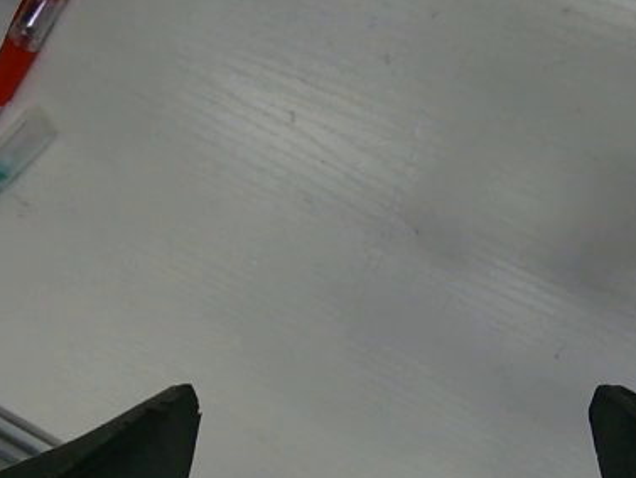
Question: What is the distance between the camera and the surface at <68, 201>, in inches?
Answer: 11.4

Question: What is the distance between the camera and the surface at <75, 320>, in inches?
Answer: 12.1

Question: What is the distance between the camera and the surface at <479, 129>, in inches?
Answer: 8.2

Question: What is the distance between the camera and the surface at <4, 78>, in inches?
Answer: 11.0

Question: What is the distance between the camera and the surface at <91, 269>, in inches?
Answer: 11.6

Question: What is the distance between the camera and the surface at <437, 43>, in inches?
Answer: 8.2

